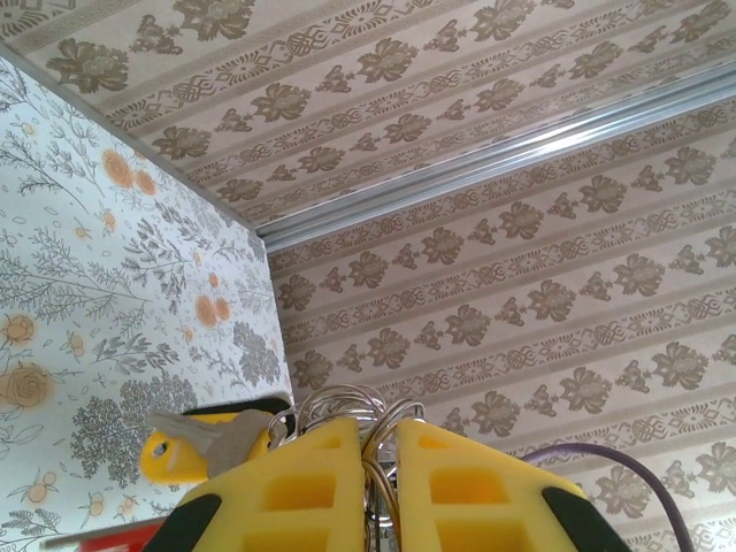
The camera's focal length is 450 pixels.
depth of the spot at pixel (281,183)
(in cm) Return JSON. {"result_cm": 70.6}
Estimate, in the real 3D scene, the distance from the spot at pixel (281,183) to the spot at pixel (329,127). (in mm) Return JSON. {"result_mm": 142}
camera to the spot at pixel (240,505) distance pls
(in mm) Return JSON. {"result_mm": 61}
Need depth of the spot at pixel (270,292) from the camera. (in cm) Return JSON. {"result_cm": 74.4}
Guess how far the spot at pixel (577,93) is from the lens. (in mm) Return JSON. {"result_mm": 676}
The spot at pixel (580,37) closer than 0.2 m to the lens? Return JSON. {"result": false}
